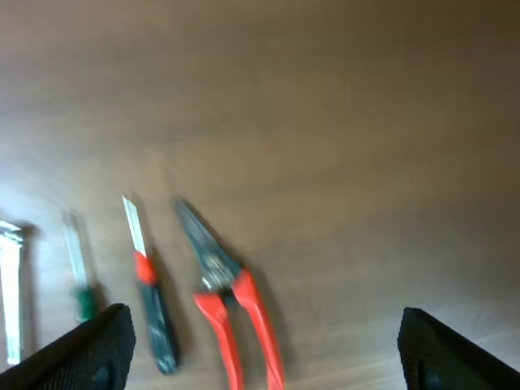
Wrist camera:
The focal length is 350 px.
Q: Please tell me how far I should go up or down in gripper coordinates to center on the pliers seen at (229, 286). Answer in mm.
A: Down by 116 millimeters
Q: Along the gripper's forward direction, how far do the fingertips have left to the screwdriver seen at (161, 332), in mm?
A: 133 millimeters
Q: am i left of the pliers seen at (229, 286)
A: No
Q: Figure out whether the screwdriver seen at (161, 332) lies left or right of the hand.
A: Left
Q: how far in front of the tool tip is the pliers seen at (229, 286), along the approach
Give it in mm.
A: 156 millimeters
